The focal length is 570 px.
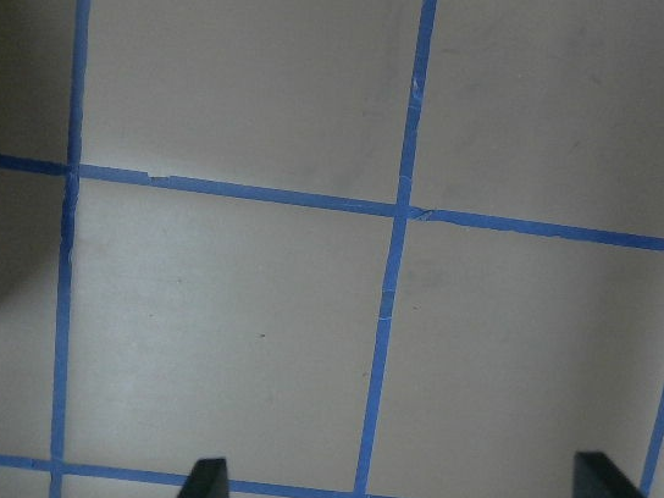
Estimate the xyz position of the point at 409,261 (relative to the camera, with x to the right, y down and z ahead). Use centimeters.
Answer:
(6.2, 1.0, 44.8)

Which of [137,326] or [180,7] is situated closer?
[180,7]

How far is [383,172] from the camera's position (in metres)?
0.44

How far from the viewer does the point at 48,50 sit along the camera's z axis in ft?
1.40

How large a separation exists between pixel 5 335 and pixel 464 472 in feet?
1.28

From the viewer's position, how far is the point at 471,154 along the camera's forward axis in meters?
0.44

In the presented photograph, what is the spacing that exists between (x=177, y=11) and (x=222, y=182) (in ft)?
0.42

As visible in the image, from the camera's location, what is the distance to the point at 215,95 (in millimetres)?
432

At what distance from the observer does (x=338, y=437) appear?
0.47 meters

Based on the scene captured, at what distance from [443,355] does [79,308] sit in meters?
0.29

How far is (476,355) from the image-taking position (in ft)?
1.50

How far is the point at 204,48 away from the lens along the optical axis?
42.7 centimetres

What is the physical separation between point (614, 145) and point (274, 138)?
0.864 ft

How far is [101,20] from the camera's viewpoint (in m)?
0.42

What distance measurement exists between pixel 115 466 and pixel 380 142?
34.3 cm

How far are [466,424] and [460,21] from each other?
1.047 ft

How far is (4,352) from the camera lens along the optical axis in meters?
0.46

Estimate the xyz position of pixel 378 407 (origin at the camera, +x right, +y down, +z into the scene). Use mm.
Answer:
(39, 131, 465)

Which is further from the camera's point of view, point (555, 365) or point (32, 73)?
point (555, 365)

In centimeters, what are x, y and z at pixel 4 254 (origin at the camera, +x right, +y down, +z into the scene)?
(-25.3, 0.4, 44.9)
